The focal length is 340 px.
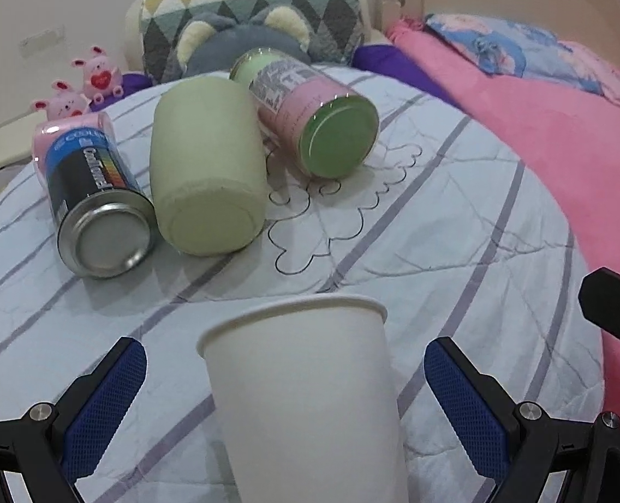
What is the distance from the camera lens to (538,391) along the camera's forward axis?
5.15 inches

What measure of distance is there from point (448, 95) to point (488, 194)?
57.8 centimetres

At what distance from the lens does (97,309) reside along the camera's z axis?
0.556 feet

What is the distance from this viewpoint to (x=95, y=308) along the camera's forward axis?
0.558 ft

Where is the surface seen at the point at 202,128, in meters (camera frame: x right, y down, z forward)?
(-0.059, -0.069, 0.173)

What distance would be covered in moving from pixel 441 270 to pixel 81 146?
241 millimetres

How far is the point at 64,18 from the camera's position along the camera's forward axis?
74.2cm

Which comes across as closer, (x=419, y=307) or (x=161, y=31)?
(x=419, y=307)

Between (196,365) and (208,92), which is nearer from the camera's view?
(196,365)

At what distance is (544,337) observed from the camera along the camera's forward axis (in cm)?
15.0

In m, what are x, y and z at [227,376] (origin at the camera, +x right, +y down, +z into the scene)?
(-0.025, 0.039, 0.097)

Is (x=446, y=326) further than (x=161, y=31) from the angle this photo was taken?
No

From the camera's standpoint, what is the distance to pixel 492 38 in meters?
0.767

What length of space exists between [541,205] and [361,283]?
163 mm

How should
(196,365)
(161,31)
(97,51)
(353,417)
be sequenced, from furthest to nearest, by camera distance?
(161,31) → (97,51) → (196,365) → (353,417)

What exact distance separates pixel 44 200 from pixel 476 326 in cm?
35.0

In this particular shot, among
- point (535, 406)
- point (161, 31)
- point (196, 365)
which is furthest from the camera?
point (161, 31)

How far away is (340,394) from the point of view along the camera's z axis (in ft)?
0.298

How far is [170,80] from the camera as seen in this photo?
801 mm

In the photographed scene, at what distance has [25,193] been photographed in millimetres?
244

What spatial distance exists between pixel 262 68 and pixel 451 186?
0.168 metres

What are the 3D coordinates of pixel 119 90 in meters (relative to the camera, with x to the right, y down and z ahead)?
(-0.480, -0.413, 0.690)

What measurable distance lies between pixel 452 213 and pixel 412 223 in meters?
0.032
